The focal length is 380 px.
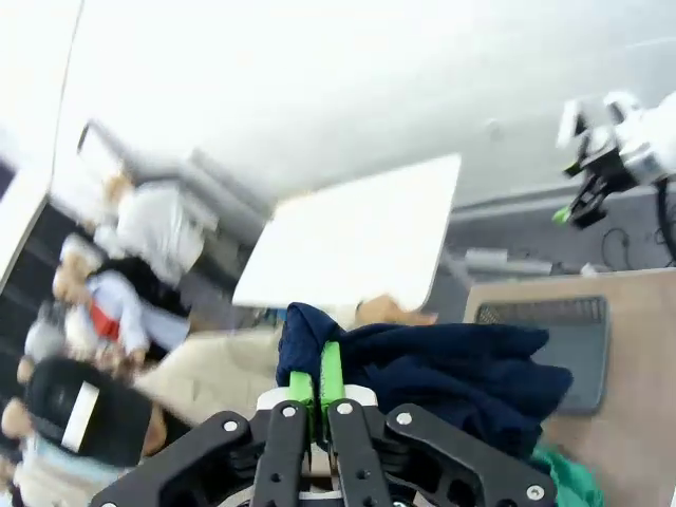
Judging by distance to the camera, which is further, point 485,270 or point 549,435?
point 485,270

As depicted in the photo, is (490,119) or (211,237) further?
(211,237)

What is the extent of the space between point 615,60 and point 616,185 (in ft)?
3.855

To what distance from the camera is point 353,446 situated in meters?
0.087

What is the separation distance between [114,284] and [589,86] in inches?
105.71

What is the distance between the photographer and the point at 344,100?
1912mm

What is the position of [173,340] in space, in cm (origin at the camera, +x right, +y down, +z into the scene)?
(-100.9, 53.1, 217.5)

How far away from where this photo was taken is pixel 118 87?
2.383 m

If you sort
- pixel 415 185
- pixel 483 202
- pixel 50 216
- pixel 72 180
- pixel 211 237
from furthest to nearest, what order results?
pixel 72 180 > pixel 50 216 > pixel 211 237 > pixel 483 202 > pixel 415 185

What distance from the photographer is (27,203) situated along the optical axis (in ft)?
12.475

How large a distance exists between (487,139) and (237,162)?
1874mm

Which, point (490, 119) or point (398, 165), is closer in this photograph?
point (490, 119)

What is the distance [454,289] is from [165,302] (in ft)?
6.604

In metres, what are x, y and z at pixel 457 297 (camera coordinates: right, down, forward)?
(0.676, 0.242, 2.079)

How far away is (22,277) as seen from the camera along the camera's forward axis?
3.803 m

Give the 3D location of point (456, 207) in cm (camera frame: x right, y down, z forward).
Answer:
(76.3, -30.0, 236.5)

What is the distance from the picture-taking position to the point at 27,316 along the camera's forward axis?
3831 millimetres

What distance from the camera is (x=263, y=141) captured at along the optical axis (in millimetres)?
2477

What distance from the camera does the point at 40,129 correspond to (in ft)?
10.489

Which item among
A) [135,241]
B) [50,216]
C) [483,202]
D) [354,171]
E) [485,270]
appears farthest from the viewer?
[50,216]

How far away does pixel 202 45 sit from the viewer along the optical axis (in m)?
1.832

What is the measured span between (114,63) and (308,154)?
5.185 ft

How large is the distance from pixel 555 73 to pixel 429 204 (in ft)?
2.674
